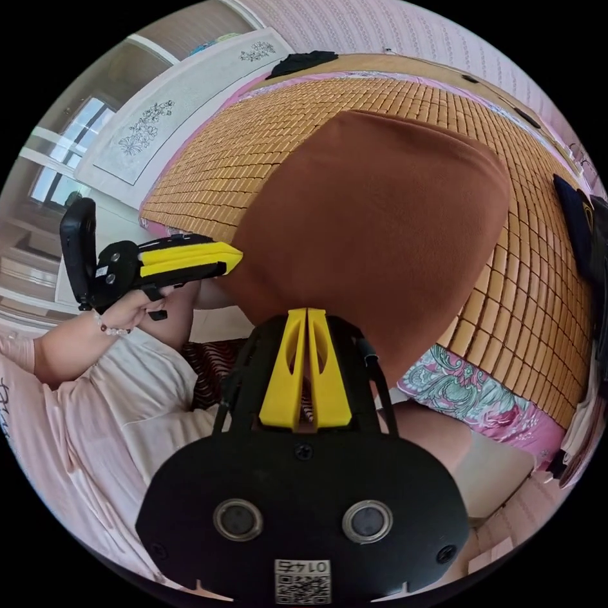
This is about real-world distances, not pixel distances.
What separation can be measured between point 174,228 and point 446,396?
2.057 feet

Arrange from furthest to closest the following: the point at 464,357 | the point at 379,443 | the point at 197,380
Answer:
the point at 197,380 → the point at 464,357 → the point at 379,443

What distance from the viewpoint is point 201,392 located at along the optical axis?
0.852 ft

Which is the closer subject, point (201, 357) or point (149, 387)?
point (149, 387)

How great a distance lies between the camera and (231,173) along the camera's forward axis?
33.4 cm

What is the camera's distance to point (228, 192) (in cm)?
31.5

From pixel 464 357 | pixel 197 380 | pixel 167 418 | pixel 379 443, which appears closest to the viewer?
pixel 379 443

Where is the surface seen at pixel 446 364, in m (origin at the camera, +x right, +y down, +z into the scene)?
(0.149, 0.062, 0.147)

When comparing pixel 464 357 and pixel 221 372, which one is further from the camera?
pixel 221 372

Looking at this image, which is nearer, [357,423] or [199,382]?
[357,423]

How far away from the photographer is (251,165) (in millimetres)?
311

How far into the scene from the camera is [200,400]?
251mm

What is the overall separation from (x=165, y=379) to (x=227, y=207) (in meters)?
0.317

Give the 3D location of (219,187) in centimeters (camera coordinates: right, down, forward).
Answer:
(-18.9, -26.2, 33.4)

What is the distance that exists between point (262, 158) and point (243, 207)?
5.36 inches

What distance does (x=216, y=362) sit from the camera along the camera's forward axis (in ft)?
1.045

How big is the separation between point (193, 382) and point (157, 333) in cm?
10.3

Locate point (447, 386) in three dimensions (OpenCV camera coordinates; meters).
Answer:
(0.156, 0.087, 0.145)

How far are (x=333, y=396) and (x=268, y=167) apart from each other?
0.382 meters

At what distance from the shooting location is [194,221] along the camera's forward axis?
338mm

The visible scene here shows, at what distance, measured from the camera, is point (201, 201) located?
0.348 meters

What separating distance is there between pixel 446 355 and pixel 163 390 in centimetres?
36.1

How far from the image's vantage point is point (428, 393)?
162mm
